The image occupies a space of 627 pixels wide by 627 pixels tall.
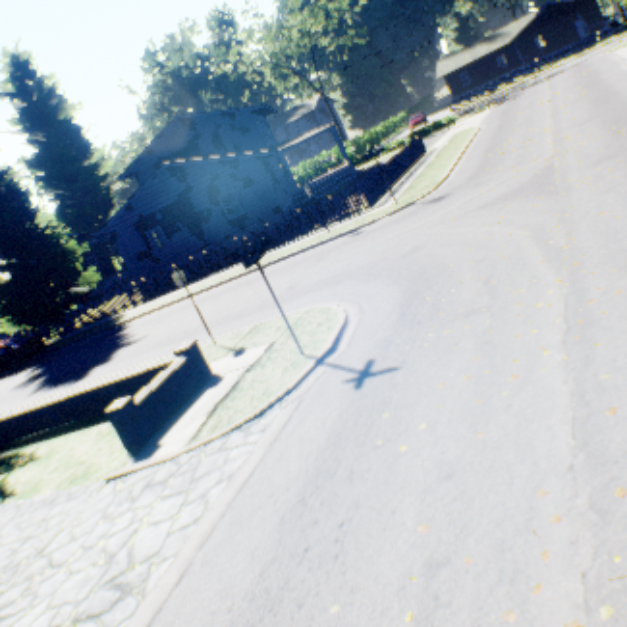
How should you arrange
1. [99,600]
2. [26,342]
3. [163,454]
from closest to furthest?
[99,600]
[163,454]
[26,342]

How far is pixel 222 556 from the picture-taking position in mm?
7403

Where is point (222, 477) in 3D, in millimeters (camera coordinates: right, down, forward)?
(-1348, 2323, 9253)

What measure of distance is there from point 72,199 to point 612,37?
196ft

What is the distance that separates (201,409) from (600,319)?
24.1 ft

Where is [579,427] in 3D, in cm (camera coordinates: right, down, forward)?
(269, 112, 665)

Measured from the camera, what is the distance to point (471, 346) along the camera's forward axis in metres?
9.60

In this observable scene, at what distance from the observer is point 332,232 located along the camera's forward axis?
2604cm

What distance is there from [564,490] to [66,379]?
2075cm

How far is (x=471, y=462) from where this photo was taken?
6.93 m

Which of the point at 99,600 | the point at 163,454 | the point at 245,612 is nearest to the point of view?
the point at 245,612

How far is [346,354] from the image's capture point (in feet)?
38.8

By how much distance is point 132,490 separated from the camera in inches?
406

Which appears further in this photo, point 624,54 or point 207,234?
point 624,54

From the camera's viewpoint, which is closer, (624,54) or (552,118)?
(552,118)

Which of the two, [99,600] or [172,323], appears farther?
[172,323]

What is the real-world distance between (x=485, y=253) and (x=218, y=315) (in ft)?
33.7

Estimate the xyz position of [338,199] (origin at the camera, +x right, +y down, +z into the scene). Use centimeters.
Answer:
(108, -530, 2788)

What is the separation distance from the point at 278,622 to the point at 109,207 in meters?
60.3

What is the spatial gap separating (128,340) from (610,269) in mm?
19353

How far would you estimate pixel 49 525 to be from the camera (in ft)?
35.1

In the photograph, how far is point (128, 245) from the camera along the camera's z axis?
3710 cm

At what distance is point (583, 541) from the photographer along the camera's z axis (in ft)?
17.4
